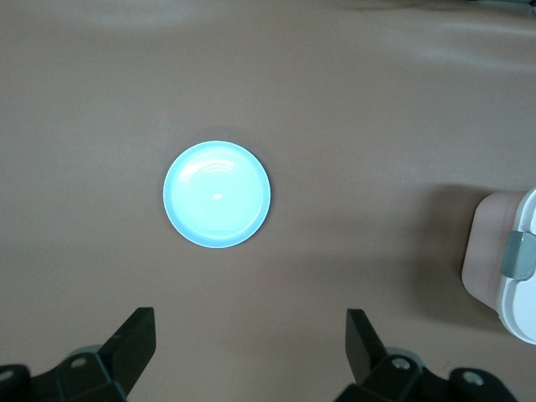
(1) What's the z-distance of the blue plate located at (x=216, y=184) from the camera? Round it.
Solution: Estimated at 23 inches.
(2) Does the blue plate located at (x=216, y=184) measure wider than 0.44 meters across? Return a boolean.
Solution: False
